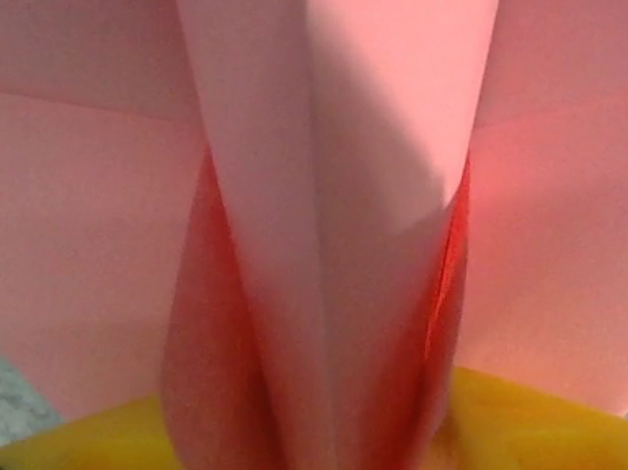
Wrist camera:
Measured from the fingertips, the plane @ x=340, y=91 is 5.3 centimetres away.
